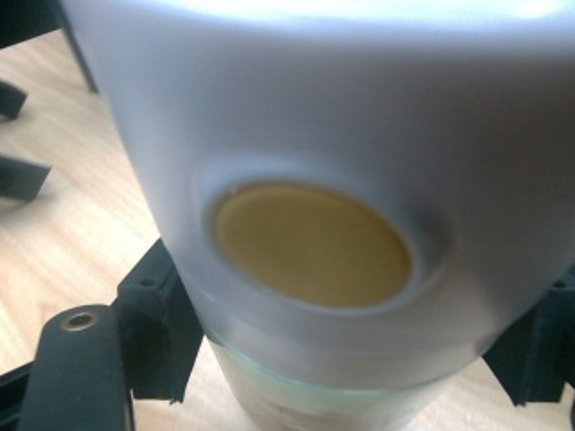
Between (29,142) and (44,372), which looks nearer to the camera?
(44,372)

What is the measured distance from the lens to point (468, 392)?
0.154 meters

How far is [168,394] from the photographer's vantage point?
0.077 meters

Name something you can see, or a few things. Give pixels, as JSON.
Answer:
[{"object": "jar", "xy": [383, 180]}]

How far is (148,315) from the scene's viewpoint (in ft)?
0.239

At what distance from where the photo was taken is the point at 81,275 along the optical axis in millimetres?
197

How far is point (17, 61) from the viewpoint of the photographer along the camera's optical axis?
325mm

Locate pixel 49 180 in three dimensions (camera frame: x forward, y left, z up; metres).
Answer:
(0.238, 0.144, 0.021)

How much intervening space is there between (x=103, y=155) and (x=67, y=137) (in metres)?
0.035

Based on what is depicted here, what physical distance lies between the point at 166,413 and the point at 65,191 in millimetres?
150

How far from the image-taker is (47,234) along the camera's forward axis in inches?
8.40

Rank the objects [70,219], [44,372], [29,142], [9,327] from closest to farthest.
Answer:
[44,372]
[9,327]
[70,219]
[29,142]

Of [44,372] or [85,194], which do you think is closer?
[44,372]

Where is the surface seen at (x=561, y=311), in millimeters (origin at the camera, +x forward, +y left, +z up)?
(68, -49, -17)

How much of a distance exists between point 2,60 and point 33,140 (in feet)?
0.406

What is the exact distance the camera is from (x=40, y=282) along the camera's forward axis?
0.639 feet

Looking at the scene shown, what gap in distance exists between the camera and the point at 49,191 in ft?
0.765

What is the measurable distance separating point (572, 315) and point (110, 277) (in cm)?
18.9
